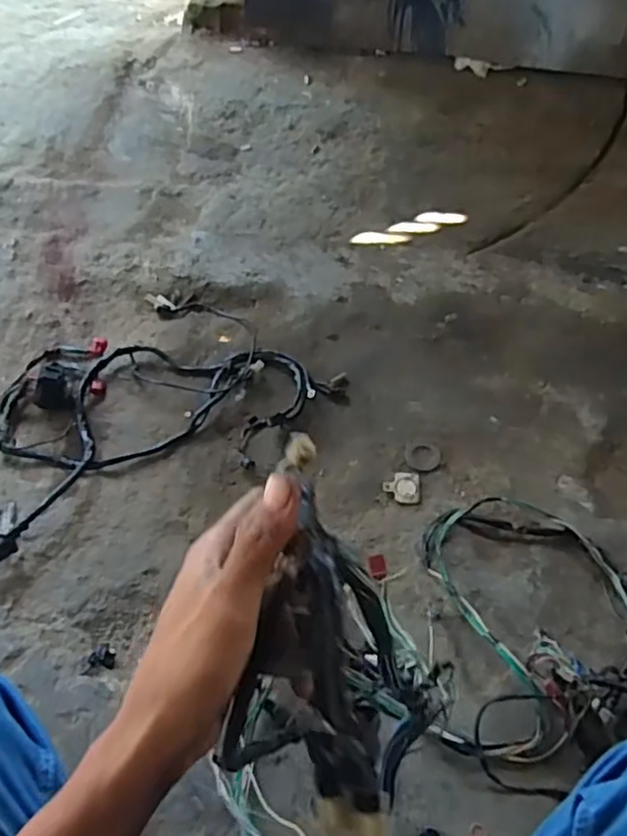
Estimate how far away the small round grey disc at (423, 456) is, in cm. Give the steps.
Opposite edges: (404, 458), (442, 458)
Actual span: about 5.8 cm
Apparent span = 442 - 404 = 38 px
Focal length: about 640 px
Depth = focal length * actual span / apparent span = 640 * 5.8 / 38 = 97.7 cm
